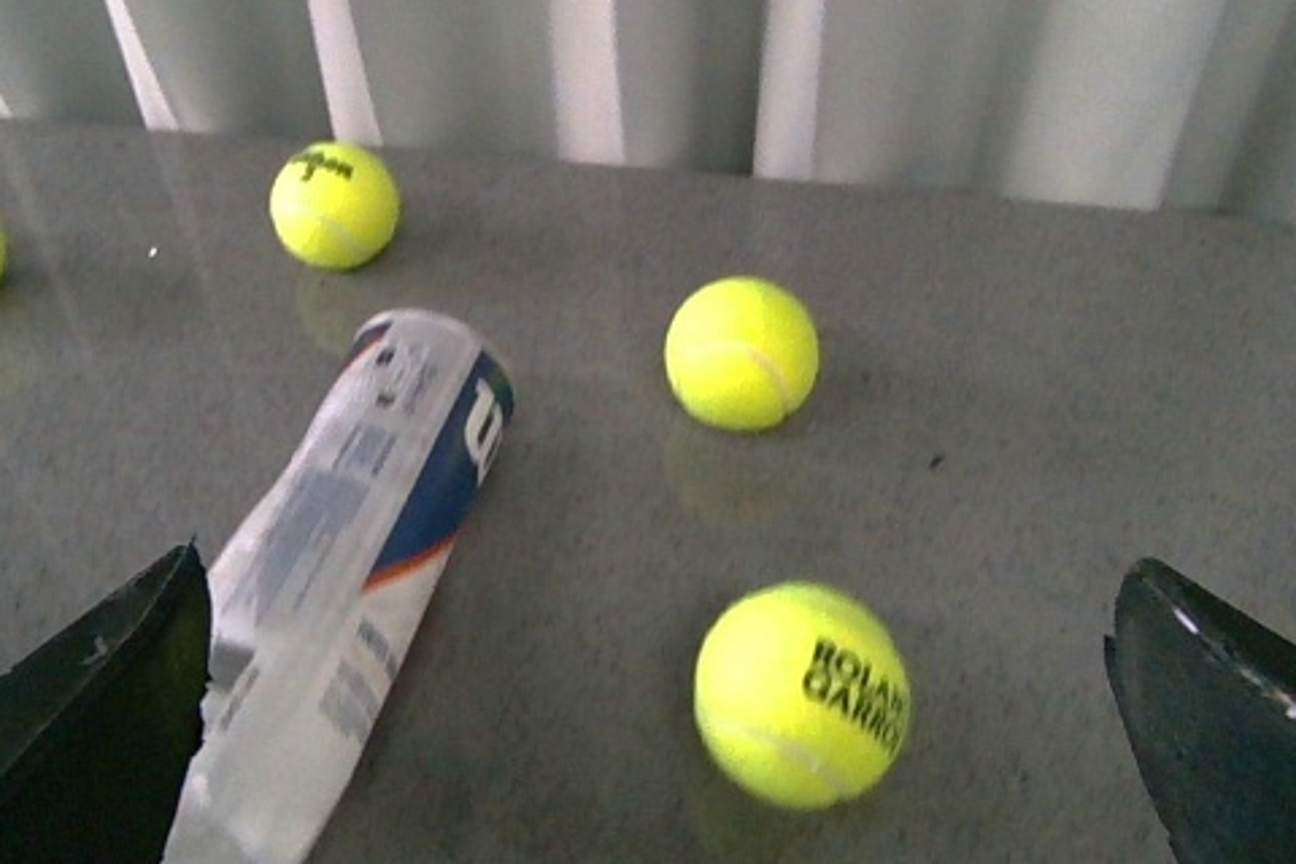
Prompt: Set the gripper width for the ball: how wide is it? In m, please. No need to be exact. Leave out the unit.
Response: 0.07

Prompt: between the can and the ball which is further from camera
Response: can

